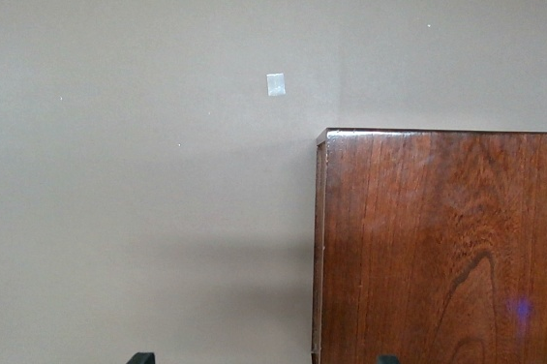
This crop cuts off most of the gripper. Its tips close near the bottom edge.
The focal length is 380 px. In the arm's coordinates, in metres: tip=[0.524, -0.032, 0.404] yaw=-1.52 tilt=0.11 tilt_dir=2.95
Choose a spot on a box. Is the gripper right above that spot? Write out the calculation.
Box: at (452, 275)
Where the gripper would land: (290, 210)
Gap right in the image ~ 0.163 m
Gap up in the image ~ -0.032 m
Image right, in the arm's axes = (cos(yaw), sin(yaw)) = (cos(-1.52), sin(-1.52)) = (0.051, -0.999)
Image up, in the arm's axes = (-sin(yaw), cos(yaw)) = (0.999, 0.051)
Move = gap right * image right + gap up * image up = 0.163 * (0.051, -0.999) + (-0.032) * (0.999, 0.051) = (-0.024, -0.164) m
Goal = tip + move = (0.524, -0.032) + (-0.024, -0.164) = (0.500, -0.196) m
Length of the move = sqrt((-0.024)**2 + (-0.164)**2) = 0.166 m
Lined up (within 0.02 m)? 0.166 >= 0.02, so no
